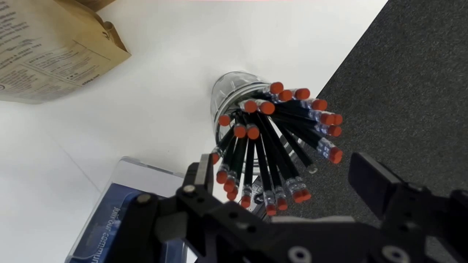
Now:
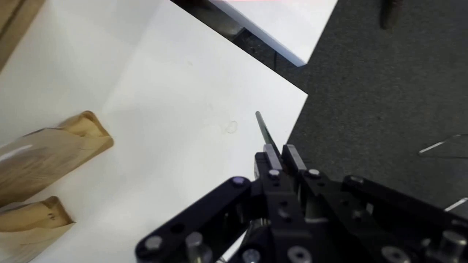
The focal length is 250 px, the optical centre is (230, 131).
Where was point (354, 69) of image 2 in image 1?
out of view
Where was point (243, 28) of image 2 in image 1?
out of view
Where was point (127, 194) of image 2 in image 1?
[182, 35]
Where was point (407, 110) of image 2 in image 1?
out of view
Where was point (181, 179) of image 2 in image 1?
[244, 30]
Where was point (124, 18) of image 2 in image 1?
out of view
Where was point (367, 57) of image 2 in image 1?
out of view
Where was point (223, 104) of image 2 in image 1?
out of view
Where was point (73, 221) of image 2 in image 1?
[127, 52]
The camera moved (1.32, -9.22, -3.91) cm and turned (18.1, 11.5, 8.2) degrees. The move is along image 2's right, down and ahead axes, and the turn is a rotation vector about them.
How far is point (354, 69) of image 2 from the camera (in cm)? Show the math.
In image 1: out of view, so can't triangulate
Estimated depth ≈ 144.7 cm
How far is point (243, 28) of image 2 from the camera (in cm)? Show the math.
In image 1: out of view, so can't triangulate
Estimated depth ≈ 41.4 cm
